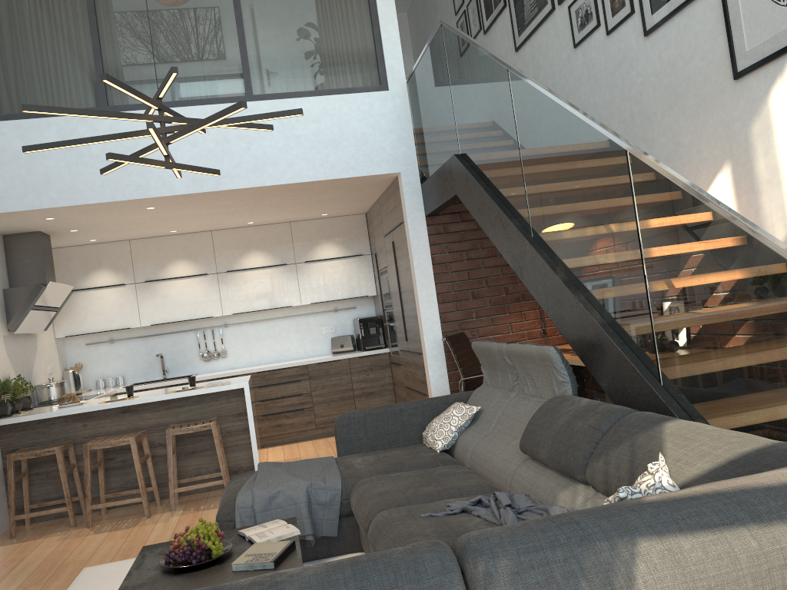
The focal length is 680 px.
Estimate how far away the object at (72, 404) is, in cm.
554.0
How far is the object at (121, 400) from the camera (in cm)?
544.4
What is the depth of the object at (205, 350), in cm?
768.4
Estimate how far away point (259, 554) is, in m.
2.696
